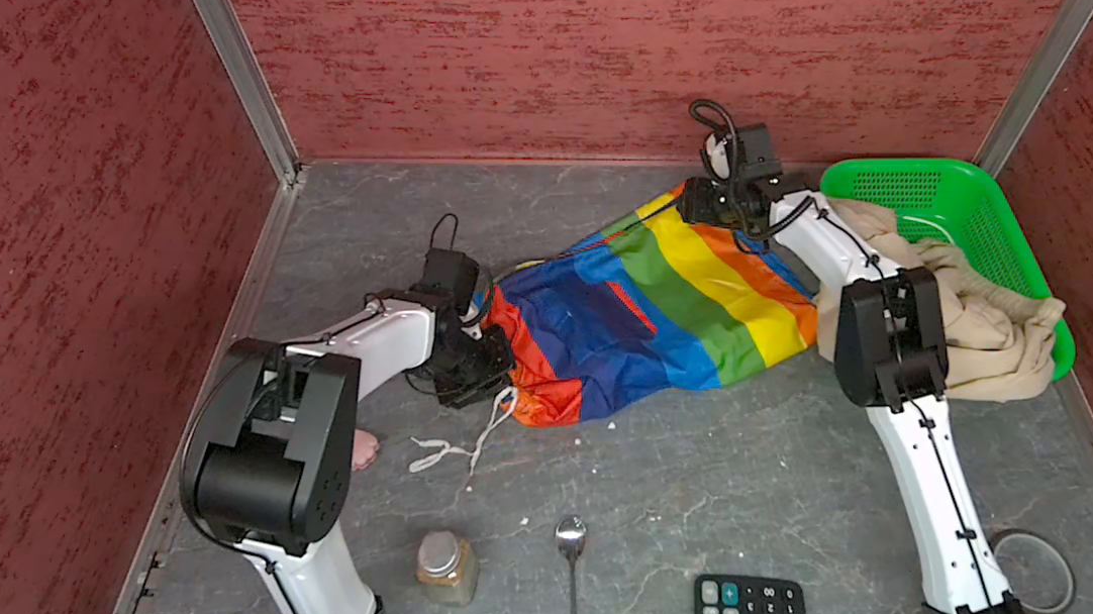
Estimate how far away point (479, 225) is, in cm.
116.2
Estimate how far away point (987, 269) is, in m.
1.074
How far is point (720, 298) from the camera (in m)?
1.039
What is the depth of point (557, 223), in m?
1.167
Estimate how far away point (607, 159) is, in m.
1.286
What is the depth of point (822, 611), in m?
0.805
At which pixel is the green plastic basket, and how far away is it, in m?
(955, 202), 1.097 m
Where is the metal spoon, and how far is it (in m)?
(573, 533), 0.842 m
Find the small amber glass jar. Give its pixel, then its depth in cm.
(448, 567), 72.4 cm
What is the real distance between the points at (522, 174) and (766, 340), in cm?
49.6
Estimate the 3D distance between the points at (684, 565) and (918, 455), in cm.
30.1
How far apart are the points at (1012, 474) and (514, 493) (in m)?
0.612
